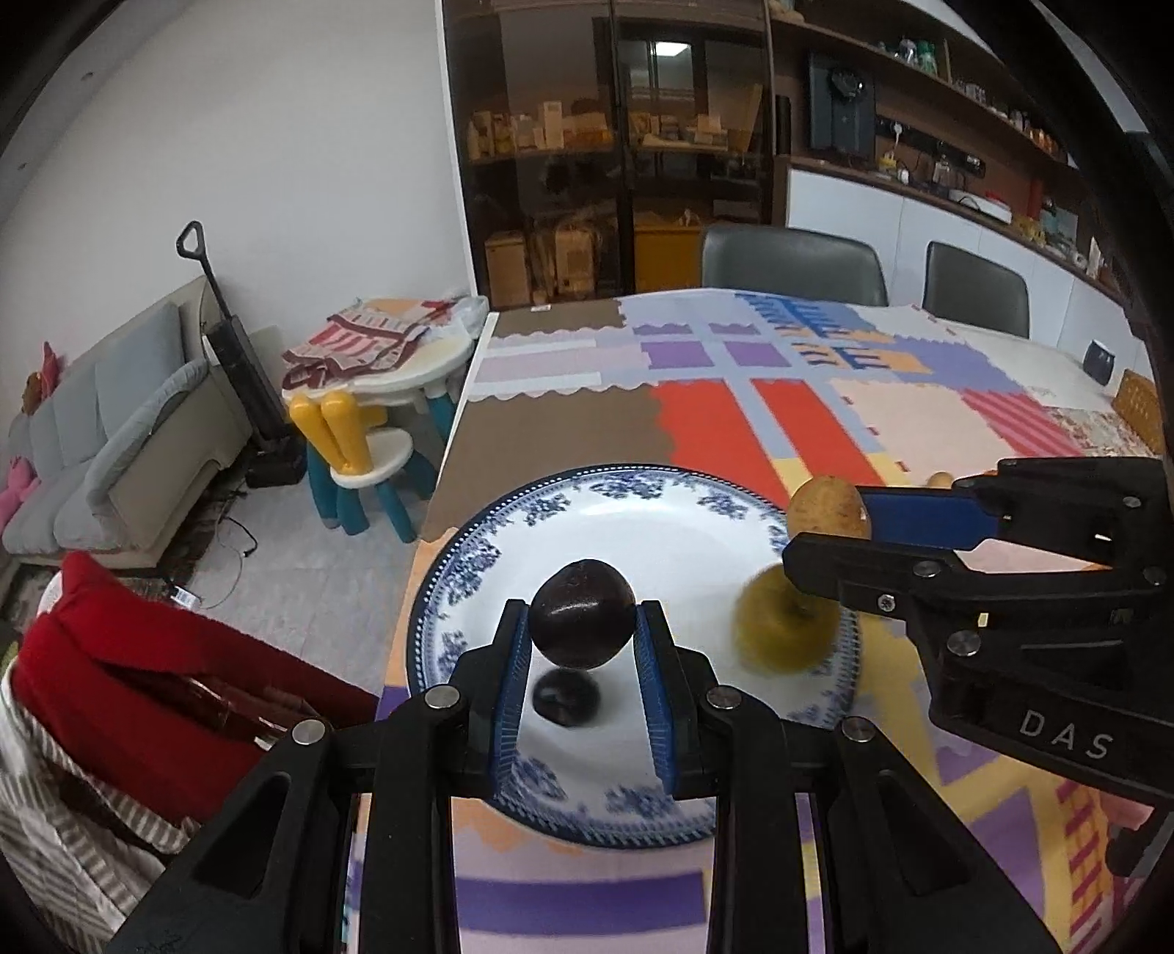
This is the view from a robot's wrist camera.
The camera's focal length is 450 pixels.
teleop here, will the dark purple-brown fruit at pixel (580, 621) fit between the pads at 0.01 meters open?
No.
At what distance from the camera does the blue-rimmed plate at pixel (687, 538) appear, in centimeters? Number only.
24.7
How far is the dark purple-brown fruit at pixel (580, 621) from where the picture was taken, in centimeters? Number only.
10.7
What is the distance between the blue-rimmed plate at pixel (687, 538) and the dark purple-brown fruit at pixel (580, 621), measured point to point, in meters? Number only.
0.152
